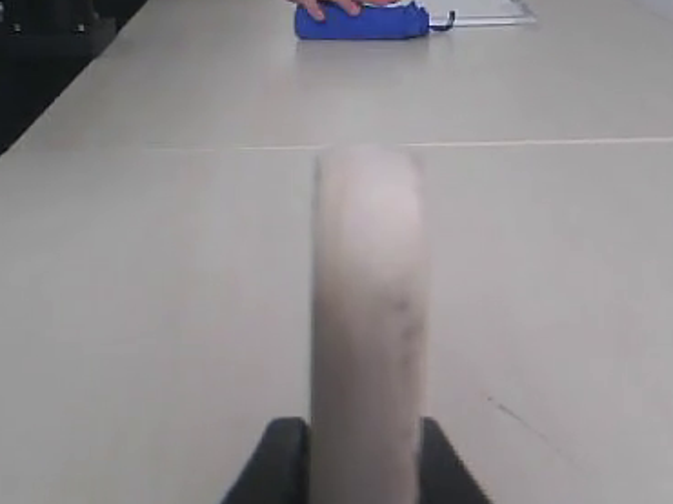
[INFO] camera-to-point at (546,493) distance (cm): 36.1
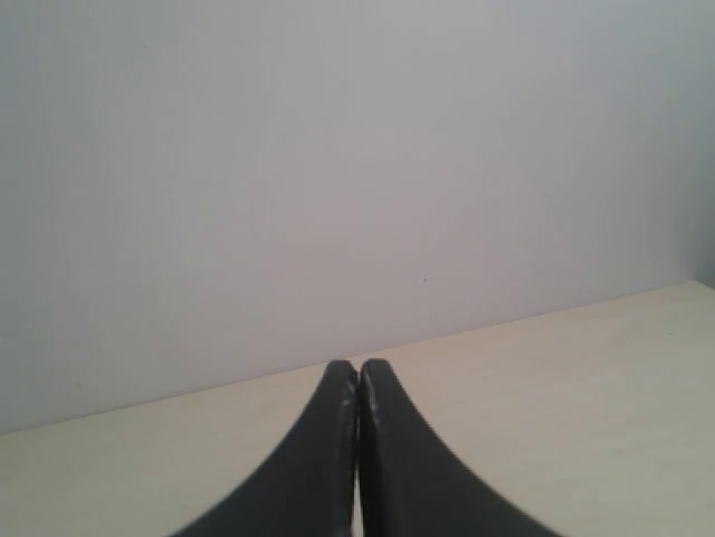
[INFO] camera-to-point at (173,38) distance (cm): 56.8
